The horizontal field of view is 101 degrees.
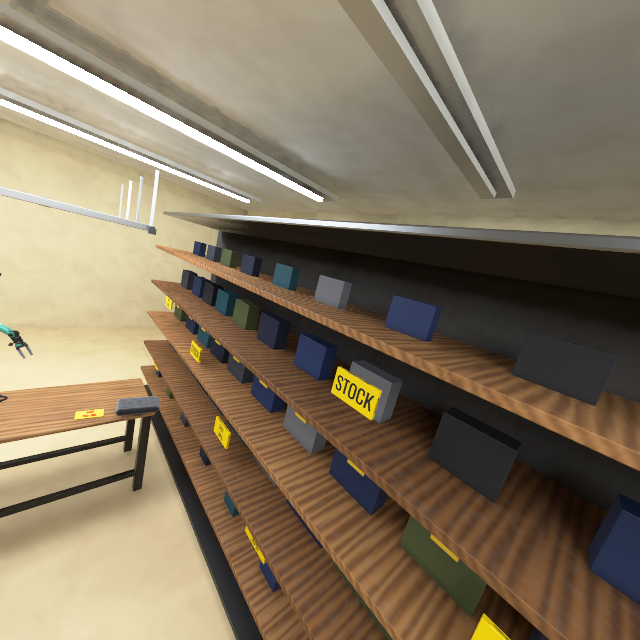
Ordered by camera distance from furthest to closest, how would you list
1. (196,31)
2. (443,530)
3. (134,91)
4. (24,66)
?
(24,66)
(134,91)
(196,31)
(443,530)

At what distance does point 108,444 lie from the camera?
274.0cm

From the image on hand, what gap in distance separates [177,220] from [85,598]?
21.241 ft

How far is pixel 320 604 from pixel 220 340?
1691 mm

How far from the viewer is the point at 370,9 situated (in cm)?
86.1

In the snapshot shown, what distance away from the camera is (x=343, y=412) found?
4.666ft

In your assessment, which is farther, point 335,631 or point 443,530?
point 335,631

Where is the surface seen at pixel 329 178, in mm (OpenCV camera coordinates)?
(117, -1743, 3203)

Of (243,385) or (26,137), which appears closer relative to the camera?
(243,385)

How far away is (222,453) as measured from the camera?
7.105ft

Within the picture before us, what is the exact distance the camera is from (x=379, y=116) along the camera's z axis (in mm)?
1785

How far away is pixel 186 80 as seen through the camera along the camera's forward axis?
193.1cm

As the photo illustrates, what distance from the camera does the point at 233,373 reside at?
8.278ft

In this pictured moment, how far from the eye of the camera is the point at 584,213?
244.0 cm

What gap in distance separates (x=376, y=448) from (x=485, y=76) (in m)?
1.869

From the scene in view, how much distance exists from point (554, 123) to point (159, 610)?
153.63 inches

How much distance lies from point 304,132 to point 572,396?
8.307 ft

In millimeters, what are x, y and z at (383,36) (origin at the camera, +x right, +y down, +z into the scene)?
(230, -1029, 943)

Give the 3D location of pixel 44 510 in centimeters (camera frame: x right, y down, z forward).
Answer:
(-228.1, 157.7, 215.3)

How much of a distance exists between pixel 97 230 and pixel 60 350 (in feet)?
8.224

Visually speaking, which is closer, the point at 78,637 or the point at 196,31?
the point at 196,31

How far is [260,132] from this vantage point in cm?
245.6

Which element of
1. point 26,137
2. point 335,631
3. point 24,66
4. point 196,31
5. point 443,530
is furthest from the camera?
point 26,137
